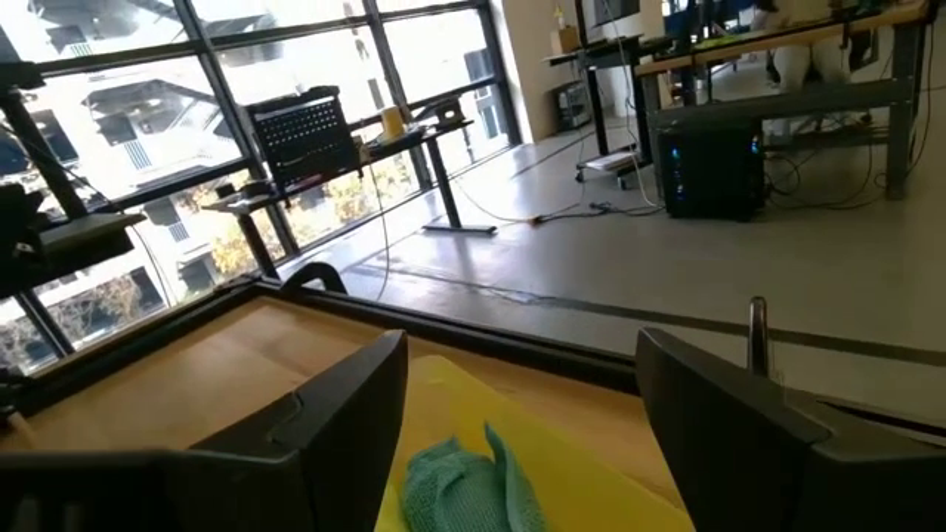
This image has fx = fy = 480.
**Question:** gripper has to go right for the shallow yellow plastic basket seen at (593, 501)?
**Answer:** yes

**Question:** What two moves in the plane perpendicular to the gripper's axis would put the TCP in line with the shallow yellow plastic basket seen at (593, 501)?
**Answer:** It's 4.8 centimetres to the right and 14.0 centimetres down.

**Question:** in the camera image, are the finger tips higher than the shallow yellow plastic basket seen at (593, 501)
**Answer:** Yes.

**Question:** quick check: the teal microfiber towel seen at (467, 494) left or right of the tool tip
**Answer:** Pretty sure it's left.

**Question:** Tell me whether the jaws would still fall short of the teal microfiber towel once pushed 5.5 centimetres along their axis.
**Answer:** yes

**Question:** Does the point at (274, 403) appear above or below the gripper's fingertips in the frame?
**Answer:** In the frame, the point at (274, 403) is below the gripper's fingertips.

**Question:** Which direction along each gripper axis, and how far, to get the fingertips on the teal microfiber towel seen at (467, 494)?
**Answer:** The fingertips will meet the teal microfiber towel seen at (467, 494) after a gripper-frame move of 1.5 centimetres to the left, 13.8 centimetres down and 9.1 centimetres forward.

